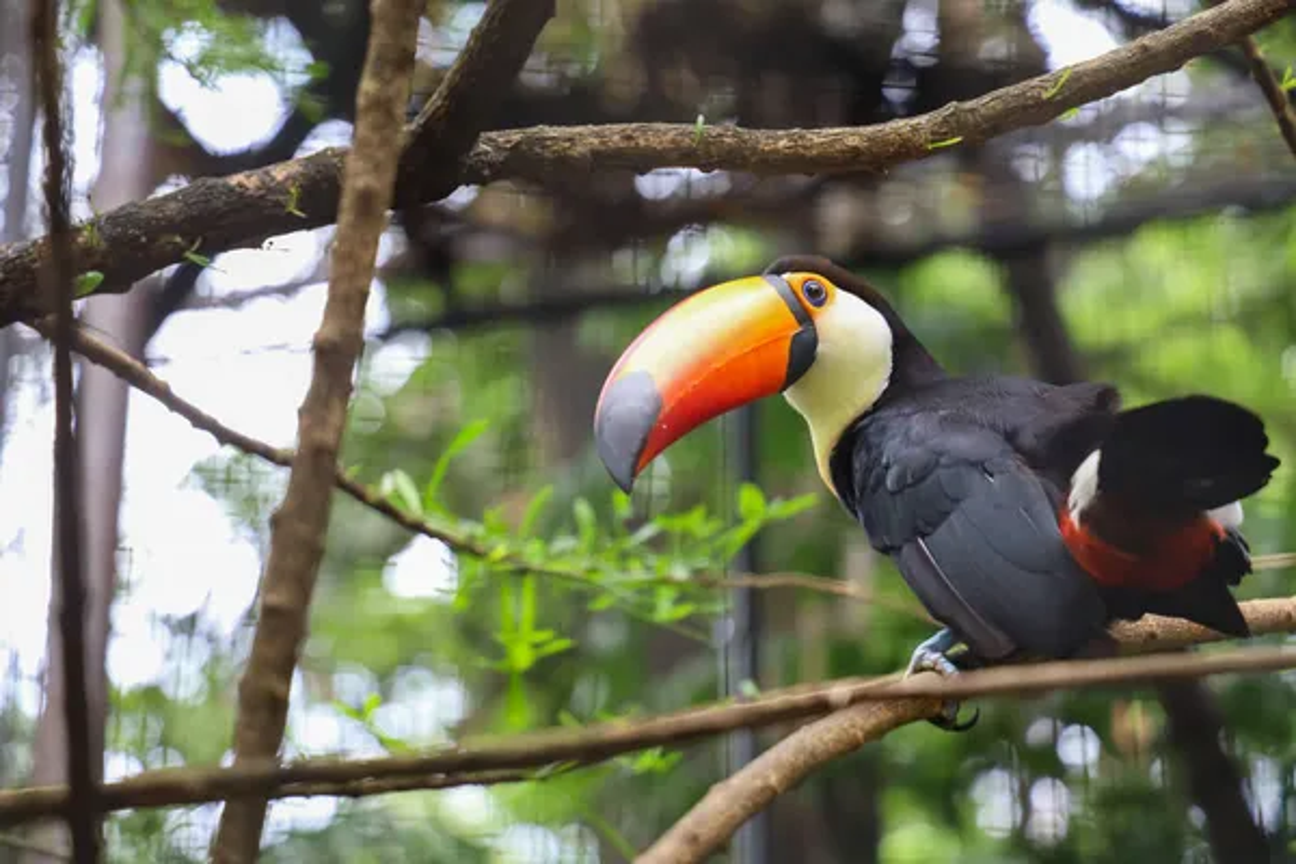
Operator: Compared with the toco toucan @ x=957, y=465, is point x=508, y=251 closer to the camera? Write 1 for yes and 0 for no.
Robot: 0
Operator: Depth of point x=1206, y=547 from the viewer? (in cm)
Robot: 117.3 centimetres.
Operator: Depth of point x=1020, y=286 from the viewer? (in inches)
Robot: It's about 69.9 inches away.
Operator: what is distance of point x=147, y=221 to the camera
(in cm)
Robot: Somewhere near 102.6 centimetres.
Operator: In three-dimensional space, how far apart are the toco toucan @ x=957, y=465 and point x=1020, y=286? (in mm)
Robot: It's about 501 millimetres.
